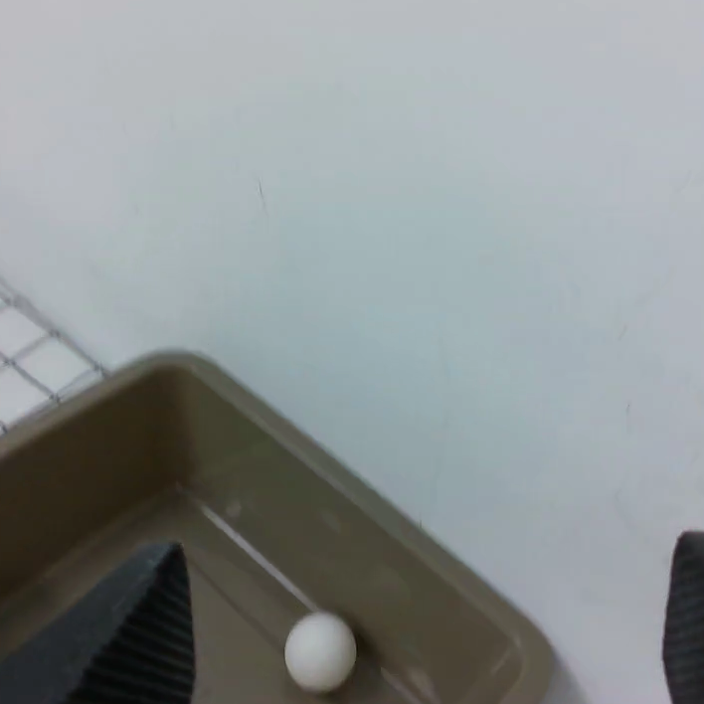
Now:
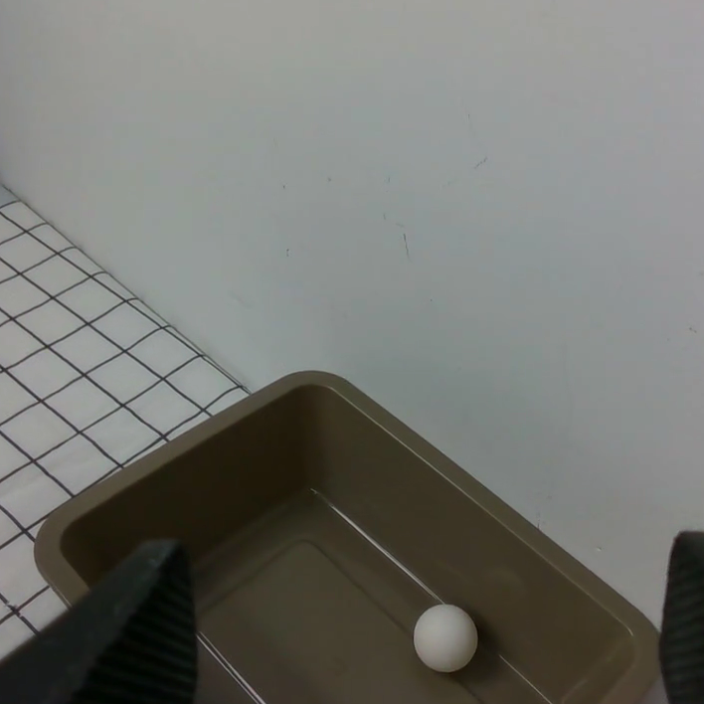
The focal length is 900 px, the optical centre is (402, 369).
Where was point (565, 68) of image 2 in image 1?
out of view
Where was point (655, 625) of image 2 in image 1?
[546, 633]
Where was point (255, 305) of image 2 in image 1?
[109, 278]
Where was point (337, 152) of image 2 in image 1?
[181, 99]
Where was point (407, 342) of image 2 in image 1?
[271, 320]
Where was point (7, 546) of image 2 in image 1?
out of view
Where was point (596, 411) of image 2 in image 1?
[475, 398]
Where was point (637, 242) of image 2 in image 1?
[513, 203]
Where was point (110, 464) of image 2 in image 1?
out of view
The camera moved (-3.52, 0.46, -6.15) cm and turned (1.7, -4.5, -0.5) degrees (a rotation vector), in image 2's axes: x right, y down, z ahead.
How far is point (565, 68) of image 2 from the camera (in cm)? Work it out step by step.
Match in image 1: out of view, so can't triangulate
Depth ≈ 38.4 cm
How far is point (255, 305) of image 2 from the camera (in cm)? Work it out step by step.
Match in image 1: (109, 278)
Lens distortion: small
Corrected for the turn = (109, 278) rotated by (-1.7, 4.5, 0.5) degrees = (187, 304)
Parallax in x = 187 − 255 = -68 px
Pixels from centre = 187 − 402 = -215 px
Depth = (focal length × move right − pixels from centre × move ahead) ÷ parallax = (900 × (-3.52) − (-215) × (-6.15)) ÷ (-68) = (-3168 − 1322.25) ÷ (-68) = -4490.25 ÷ (-68) = 66.0 cm
